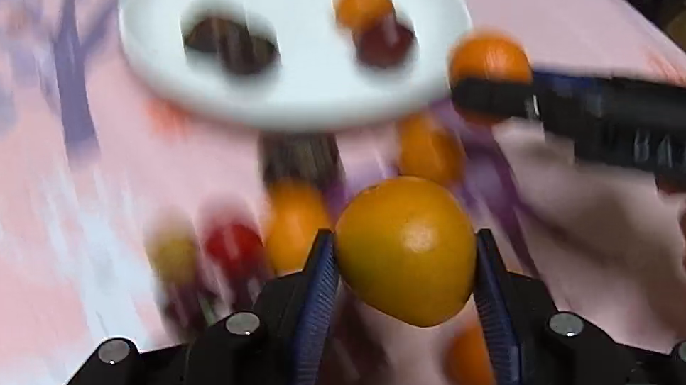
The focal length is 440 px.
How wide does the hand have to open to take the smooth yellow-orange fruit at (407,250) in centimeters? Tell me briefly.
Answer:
Looks like 4 cm.
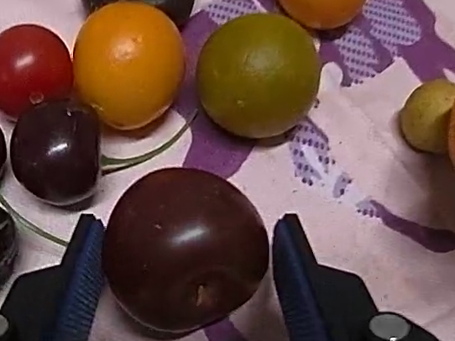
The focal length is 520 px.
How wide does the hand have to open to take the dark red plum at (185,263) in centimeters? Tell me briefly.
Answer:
Looks like 4 cm.
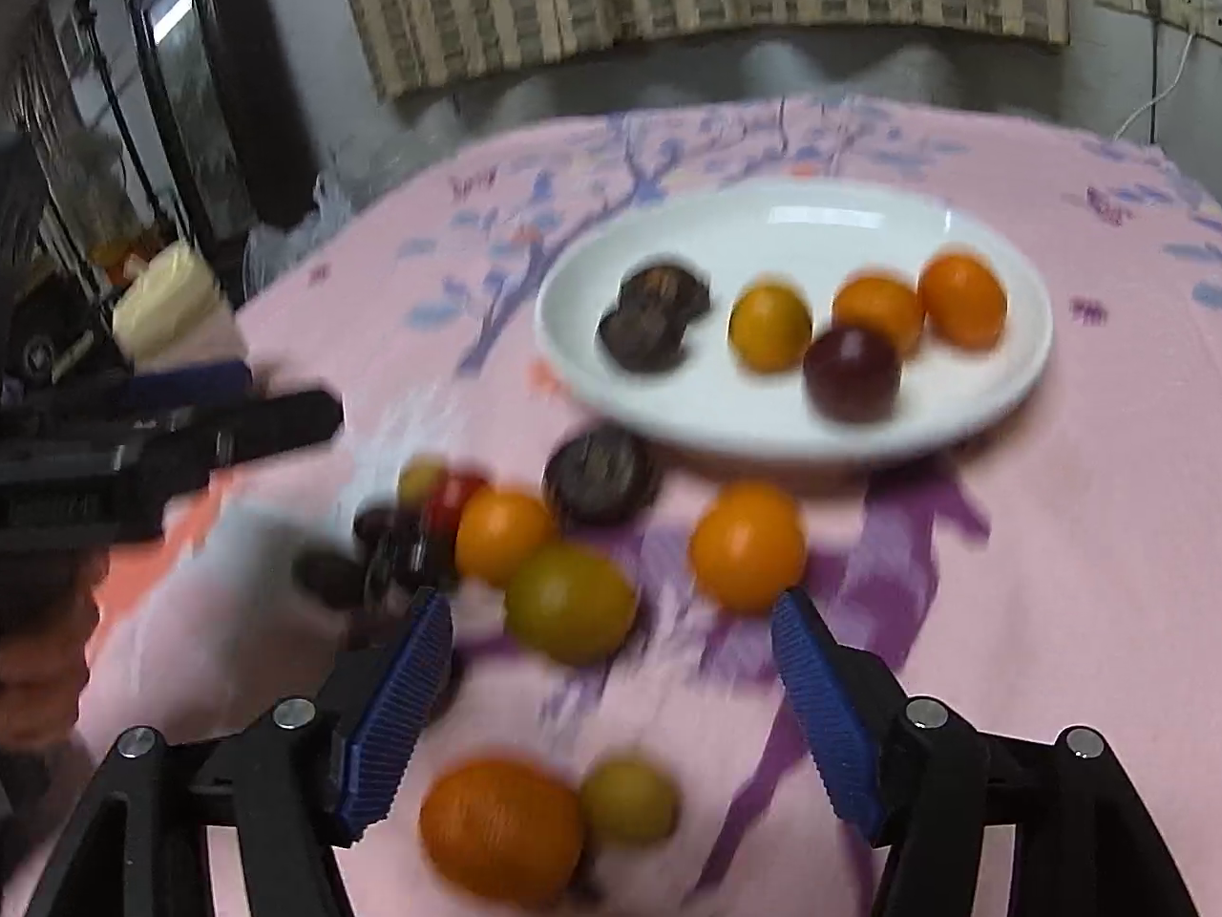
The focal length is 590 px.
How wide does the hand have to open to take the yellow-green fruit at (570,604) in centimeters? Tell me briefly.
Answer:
Looks like 4 cm.
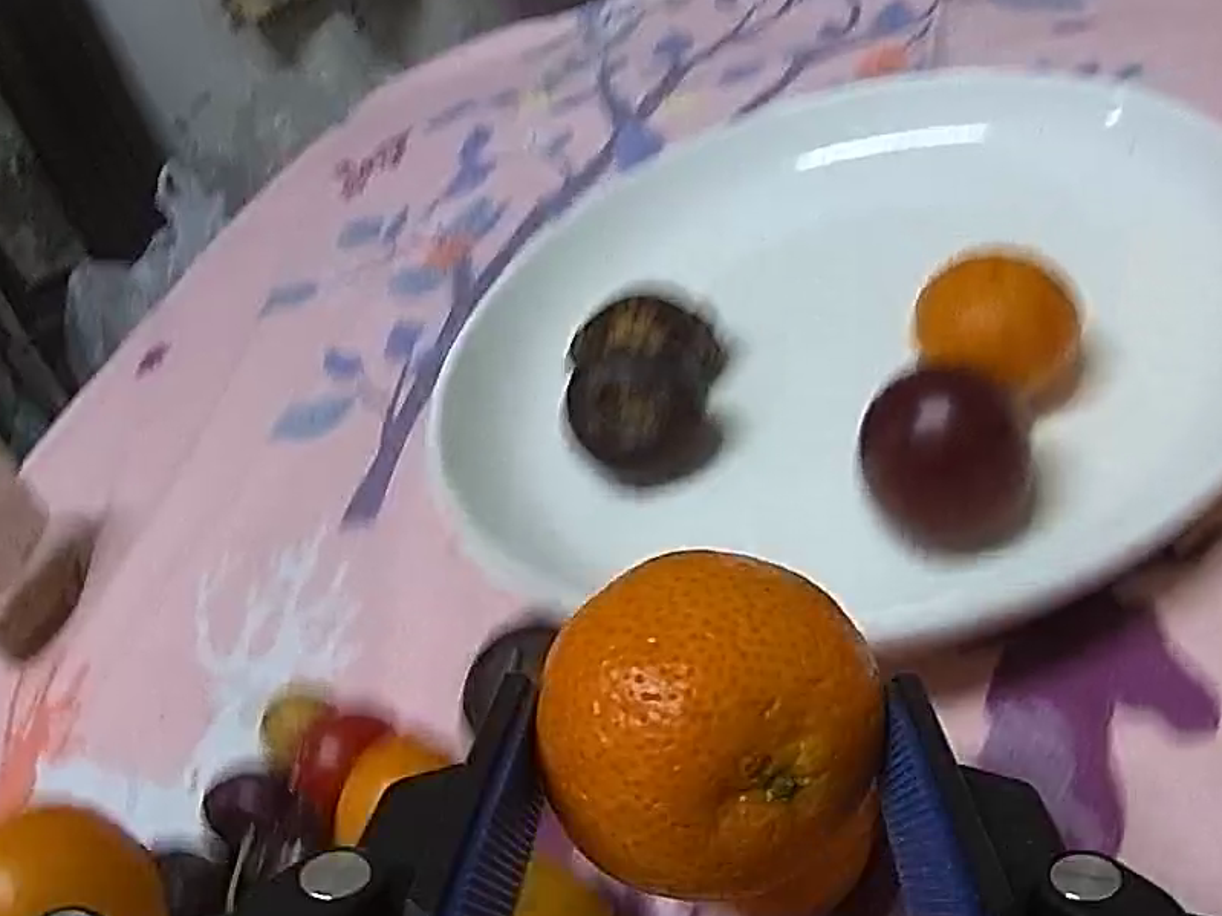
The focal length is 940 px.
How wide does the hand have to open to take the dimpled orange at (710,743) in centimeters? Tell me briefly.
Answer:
Looks like 4 cm.
